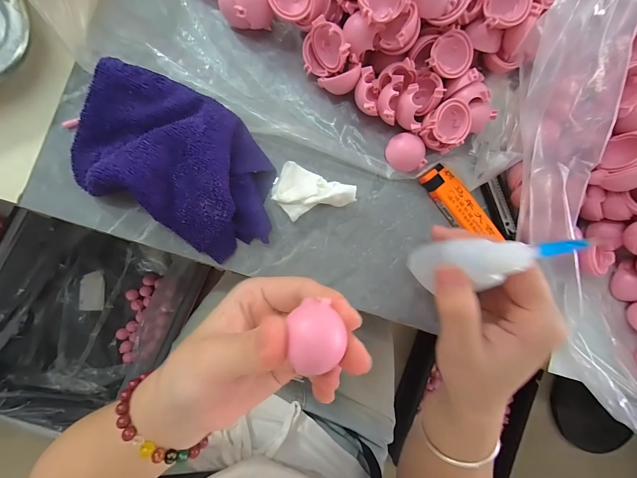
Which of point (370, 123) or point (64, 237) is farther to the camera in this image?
point (64, 237)

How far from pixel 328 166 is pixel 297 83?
0.219ft

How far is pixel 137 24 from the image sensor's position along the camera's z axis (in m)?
0.20

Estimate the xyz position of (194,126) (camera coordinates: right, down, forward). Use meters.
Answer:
(-0.077, -0.070, 0.178)

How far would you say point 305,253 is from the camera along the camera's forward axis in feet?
0.70

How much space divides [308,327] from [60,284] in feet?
2.95

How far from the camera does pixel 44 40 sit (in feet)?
0.60

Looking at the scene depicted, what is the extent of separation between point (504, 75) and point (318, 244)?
0.19 metres

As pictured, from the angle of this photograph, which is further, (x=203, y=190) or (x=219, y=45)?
(x=219, y=45)

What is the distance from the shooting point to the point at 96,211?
0.20m

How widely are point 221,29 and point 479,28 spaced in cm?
18.2

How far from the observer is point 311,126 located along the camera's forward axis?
0.704 ft

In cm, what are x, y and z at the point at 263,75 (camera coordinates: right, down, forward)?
(-4.1, -12.1, 21.3)

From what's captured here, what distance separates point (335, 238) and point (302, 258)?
0.03 meters

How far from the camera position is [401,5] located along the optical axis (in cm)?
17.5

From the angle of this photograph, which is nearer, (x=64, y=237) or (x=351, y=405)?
(x=351, y=405)

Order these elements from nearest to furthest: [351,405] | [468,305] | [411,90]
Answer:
[468,305]
[411,90]
[351,405]

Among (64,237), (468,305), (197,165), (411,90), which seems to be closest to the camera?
(468,305)

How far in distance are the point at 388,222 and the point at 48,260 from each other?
0.86 meters

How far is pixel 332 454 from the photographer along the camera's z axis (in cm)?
32.3

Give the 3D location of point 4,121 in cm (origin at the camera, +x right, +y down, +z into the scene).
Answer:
(-20.2, -7.5, 18.5)

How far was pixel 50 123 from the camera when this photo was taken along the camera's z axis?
0.642 feet

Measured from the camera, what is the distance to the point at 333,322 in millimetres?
126
